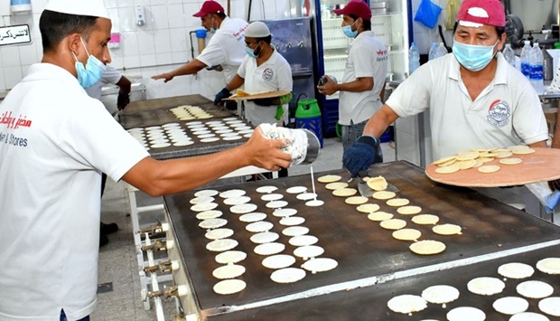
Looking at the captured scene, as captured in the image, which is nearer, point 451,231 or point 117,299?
point 451,231

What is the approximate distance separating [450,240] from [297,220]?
0.53 metres

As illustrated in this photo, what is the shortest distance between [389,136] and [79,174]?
222 inches

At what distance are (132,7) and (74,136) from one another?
580 centimetres

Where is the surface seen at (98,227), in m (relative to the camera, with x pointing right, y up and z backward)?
(-0.57, -0.21, -1.86)

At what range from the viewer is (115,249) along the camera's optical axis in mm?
4270

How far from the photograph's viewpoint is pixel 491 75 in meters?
2.49

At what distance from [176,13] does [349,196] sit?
5.53 meters

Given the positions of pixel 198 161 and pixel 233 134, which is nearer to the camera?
pixel 198 161

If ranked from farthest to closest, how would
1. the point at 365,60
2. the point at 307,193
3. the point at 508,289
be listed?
1. the point at 365,60
2. the point at 307,193
3. the point at 508,289

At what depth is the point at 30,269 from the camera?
1.77 metres

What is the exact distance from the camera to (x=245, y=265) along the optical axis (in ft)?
5.53

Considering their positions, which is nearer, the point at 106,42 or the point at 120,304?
the point at 106,42

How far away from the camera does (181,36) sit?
23.8ft

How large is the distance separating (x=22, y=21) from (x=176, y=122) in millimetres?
3627

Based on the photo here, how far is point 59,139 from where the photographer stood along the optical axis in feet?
5.47

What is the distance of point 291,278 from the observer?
155 cm

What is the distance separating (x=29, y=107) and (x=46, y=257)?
44cm

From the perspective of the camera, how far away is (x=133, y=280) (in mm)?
3691

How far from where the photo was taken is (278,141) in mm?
1799

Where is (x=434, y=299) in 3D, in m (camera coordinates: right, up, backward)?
(0.36, -0.32, -1.38)

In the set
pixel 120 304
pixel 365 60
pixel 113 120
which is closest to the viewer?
pixel 113 120

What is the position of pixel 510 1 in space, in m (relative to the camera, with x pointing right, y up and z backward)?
(2.25, 1.55, -5.80)
